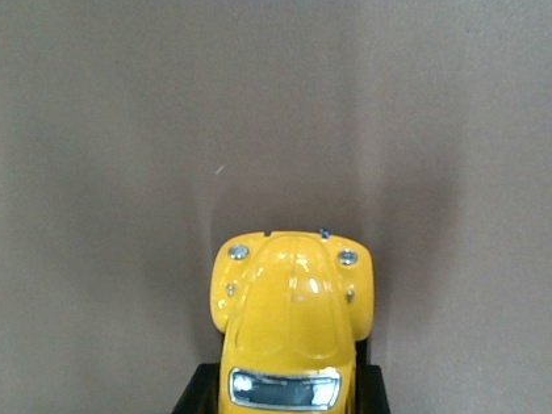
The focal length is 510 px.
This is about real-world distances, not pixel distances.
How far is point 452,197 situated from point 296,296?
5.4 centimetres

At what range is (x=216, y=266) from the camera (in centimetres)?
14.2

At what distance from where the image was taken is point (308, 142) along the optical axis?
146mm

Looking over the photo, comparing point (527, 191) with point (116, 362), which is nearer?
point (527, 191)

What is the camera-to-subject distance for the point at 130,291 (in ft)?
0.53

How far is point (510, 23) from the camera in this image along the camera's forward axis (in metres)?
0.13

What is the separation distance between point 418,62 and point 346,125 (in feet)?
0.09

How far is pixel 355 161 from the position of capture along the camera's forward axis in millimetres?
145

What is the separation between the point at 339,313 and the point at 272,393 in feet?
0.09

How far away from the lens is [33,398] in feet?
0.56

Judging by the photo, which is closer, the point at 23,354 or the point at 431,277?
the point at 431,277

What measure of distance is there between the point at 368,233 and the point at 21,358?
118 mm

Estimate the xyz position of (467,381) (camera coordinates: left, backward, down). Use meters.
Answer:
(-0.059, -0.150, 0.054)

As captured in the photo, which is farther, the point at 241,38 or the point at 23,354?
the point at 23,354

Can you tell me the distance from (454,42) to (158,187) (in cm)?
9.4

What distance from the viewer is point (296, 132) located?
0.15 meters

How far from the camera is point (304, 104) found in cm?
14.4

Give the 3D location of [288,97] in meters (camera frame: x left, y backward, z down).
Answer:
(-0.004, -0.145, -0.031)

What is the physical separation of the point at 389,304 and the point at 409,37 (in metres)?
0.08

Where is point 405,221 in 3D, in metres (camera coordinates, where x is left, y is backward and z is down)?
(-0.038, -0.145, 0.004)

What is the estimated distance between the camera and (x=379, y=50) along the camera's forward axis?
0.455ft
